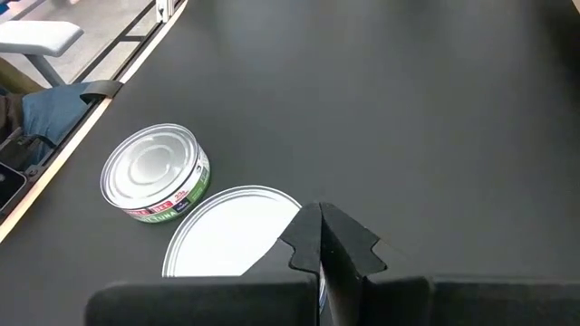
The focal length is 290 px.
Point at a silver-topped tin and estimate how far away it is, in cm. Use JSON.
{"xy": [156, 170], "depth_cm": 24.2}
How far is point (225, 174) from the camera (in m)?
0.268
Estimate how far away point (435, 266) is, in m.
0.194
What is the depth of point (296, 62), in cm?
34.1
